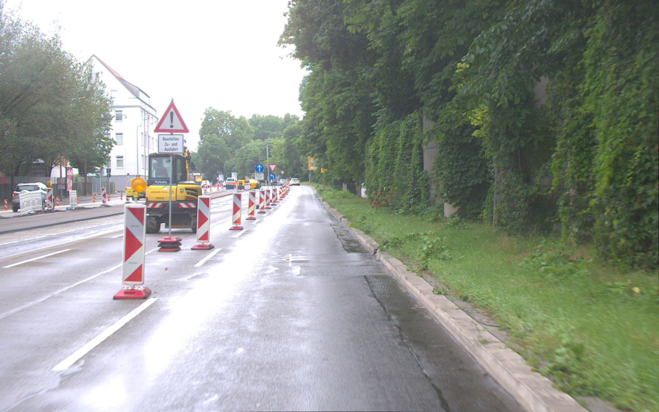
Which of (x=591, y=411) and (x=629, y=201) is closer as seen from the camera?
(x=591, y=411)

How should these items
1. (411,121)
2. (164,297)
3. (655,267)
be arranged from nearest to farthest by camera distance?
1. (655,267)
2. (164,297)
3. (411,121)

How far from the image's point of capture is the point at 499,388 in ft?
29.3

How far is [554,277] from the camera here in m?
14.1

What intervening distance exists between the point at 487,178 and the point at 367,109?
106ft

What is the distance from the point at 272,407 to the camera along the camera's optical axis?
8.30m

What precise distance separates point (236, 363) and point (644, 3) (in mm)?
7248

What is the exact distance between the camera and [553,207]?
23516mm

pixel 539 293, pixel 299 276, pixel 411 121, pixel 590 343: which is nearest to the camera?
pixel 590 343

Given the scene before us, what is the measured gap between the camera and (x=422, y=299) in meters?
15.7

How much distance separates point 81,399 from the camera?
859 centimetres

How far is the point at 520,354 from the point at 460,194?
26589 millimetres

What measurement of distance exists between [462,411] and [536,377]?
771mm

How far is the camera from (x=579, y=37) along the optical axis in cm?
1699

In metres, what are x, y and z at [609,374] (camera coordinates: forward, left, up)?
(8.08, -1.94, -1.17)

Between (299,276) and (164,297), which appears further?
(299,276)

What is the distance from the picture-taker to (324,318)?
13713 mm

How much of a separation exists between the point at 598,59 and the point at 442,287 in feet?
12.6

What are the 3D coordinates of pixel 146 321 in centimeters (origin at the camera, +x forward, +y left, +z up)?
(1324, 204, -134)

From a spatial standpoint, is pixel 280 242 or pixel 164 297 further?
pixel 280 242

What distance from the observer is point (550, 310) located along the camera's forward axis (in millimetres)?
11891

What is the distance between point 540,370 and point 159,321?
18.6 feet

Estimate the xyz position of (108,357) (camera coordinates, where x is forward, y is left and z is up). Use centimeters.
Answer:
(1062, 198, -140)
